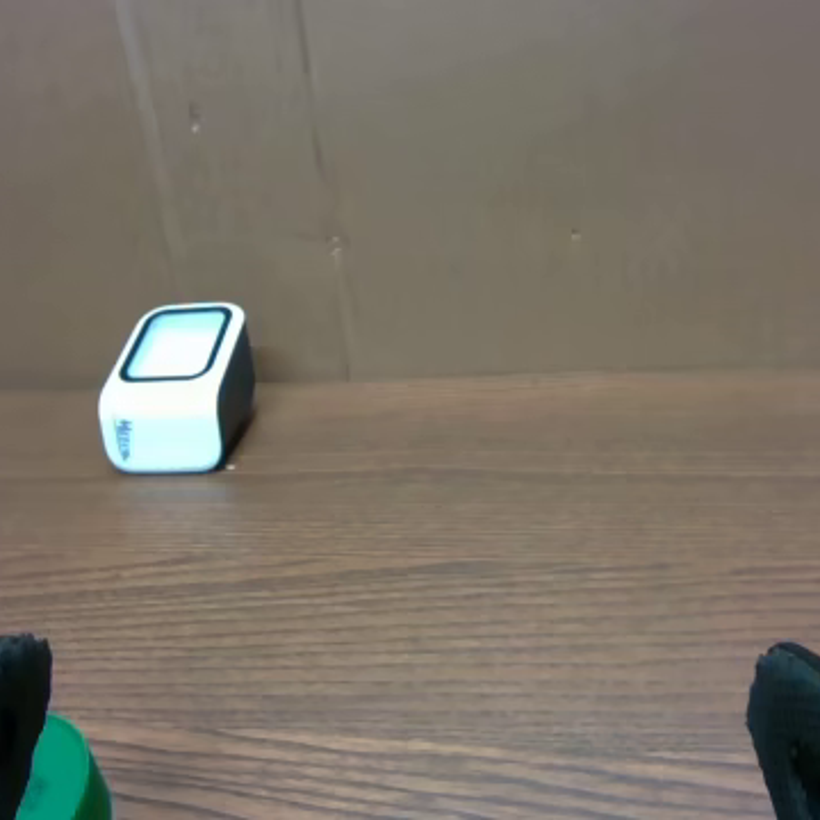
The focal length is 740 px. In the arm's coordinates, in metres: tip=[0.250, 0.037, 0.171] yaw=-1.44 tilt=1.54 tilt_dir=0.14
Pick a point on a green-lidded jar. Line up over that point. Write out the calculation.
Green-lidded jar: pixel (60, 773)
Where the gripper would land: below the picture
Error right in the picture ≈ -0.107 m
Error up in the picture ≈ 0.069 m
Picture right, in the arm's axes = (cos(yaw), sin(yaw)) = (cos(-1.44), sin(-1.44)) = (0.130, -0.991)
Picture up, in the arm's axes = (-sin(yaw), cos(yaw)) = (0.991, 0.130)
Move = error right · picture right + error up · picture up = -0.107 · (0.130, -0.991) + 0.069 · (0.991, 0.130) = (0.054, 0.115) m
New position = tip + move = (0.250, 0.037) + (0.054, 0.115) = (0.304, 0.152) m
Distance to move = √(0.054² + 0.115²) = 0.127 m
Lined up already (within 0.02 m)? 0.127 ≥ 0.02, so no
